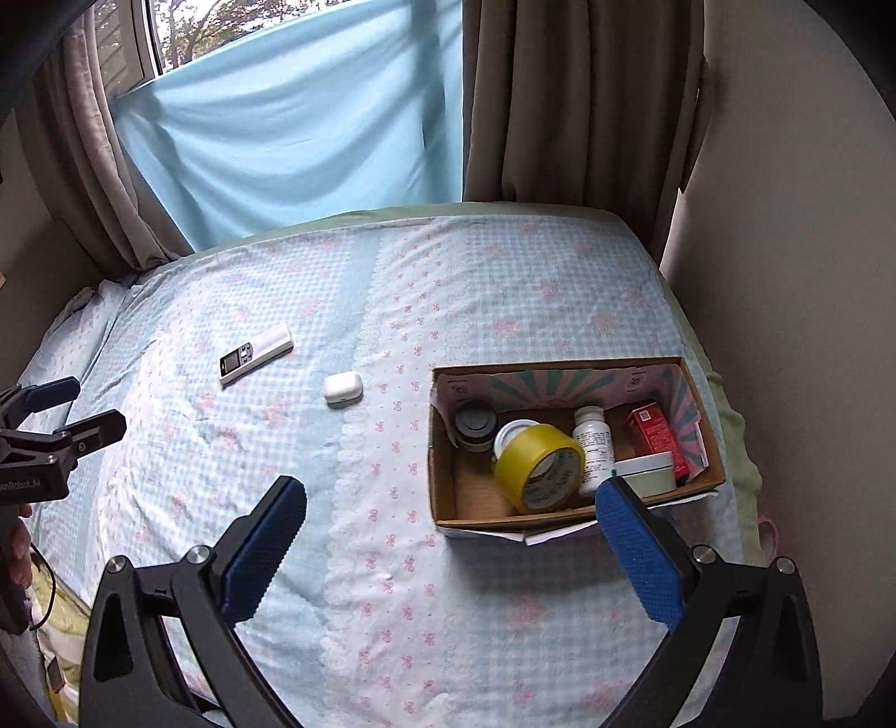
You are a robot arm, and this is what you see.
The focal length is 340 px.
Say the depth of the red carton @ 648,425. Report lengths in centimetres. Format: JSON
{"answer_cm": 37.4}

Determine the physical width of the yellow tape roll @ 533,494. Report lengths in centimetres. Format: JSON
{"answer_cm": 9.0}

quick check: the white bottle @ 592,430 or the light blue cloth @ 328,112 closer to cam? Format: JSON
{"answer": "white bottle"}

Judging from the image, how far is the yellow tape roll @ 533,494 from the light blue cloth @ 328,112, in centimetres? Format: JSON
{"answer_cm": 105.7}

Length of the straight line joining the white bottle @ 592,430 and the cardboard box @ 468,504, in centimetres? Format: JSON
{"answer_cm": 17.1}

